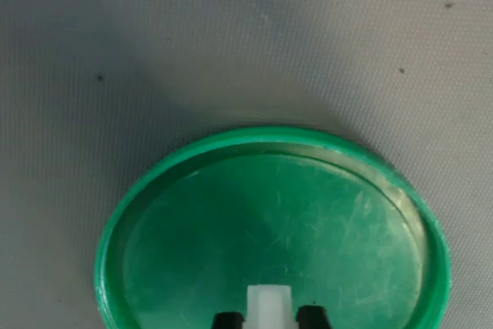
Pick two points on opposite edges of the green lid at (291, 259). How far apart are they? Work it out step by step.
Actual span ~ 8.5 cm
Edges: (96, 259), (449, 259)
Span in the image = 449 - 96 = 353 px
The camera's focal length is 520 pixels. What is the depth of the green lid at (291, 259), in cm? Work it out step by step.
Distance = focal length * actual span / span in the image = 520 * 8.5 / 353 = 12.5 cm
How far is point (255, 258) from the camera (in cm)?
13.1
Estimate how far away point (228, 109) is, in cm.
11.4
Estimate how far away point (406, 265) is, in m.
0.131
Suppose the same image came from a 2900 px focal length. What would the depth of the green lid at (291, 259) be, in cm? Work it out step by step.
Distance = focal length * actual span / span in the image = 2900 * 8.5 / 353 = 69.8 cm
